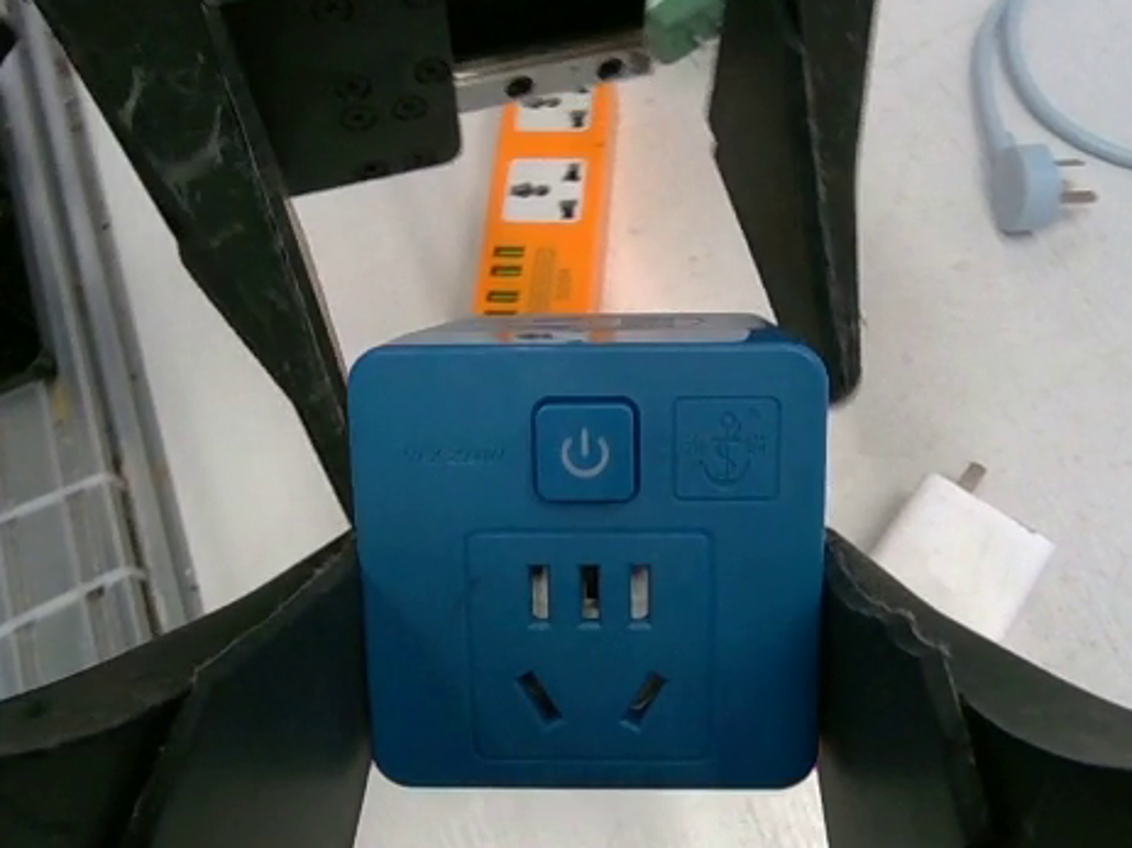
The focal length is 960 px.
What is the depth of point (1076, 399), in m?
0.393
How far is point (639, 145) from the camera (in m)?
0.461
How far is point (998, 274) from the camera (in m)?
0.419
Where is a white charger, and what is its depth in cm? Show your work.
Position in the image: (959, 548)
Endpoints: (909, 502), (1032, 591)
Apparent size = sqrt((1032 - 909)**2 + (591 - 502)**2) = 152 px
Real size ~ 5.2 cm
Distance from the camera = focal length * real size / apparent size = 960 * 5.2 / 152 = 32.8 cm
